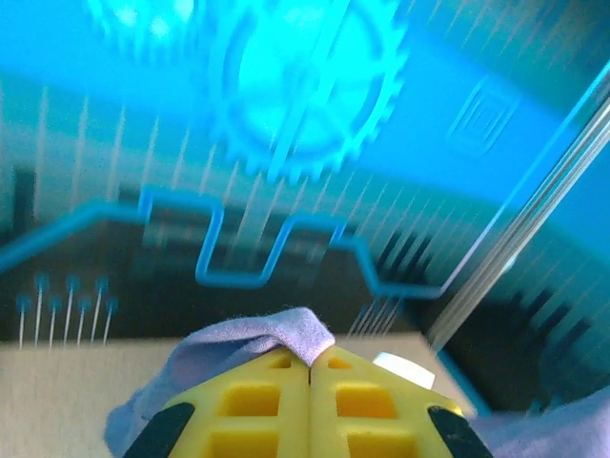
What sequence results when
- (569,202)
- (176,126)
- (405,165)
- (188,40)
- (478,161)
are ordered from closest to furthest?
(188,40)
(176,126)
(405,165)
(478,161)
(569,202)

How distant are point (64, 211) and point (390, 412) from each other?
0.507m

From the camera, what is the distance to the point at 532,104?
64.6 cm

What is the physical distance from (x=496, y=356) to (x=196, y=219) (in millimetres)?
741

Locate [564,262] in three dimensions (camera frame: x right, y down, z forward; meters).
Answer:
(0.532, 0.070, 0.752)

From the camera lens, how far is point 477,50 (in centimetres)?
54.4

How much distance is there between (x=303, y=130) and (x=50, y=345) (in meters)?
0.501

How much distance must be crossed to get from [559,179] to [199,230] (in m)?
0.717

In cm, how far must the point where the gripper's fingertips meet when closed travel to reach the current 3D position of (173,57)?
41.4

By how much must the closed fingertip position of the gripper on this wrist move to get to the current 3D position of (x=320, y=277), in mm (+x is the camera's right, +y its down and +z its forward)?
(29, 58, 613)

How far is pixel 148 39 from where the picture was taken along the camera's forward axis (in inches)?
15.36

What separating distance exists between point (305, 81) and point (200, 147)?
0.526ft

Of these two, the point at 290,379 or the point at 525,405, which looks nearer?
the point at 290,379

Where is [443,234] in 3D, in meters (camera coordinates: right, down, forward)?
(0.288, 0.012, 0.768)

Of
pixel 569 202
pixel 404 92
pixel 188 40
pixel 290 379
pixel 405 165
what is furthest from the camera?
pixel 569 202

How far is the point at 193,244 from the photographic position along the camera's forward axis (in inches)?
21.98

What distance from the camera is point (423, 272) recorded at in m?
0.819

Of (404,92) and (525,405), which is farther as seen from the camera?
(525,405)

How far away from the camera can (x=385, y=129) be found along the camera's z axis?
56.7cm

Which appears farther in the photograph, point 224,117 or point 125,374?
point 125,374

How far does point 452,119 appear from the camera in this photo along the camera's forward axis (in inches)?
23.73

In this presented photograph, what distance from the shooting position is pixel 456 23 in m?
0.507

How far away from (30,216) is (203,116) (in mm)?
242

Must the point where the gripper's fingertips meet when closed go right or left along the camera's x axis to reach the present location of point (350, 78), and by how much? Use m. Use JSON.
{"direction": "right", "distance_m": 0.060}

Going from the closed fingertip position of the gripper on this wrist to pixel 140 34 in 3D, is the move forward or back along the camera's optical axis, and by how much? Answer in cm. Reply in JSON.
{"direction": "forward", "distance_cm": 29.3}

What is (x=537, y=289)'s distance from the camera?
792 millimetres

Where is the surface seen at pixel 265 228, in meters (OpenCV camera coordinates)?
(-0.063, 0.000, 0.593)
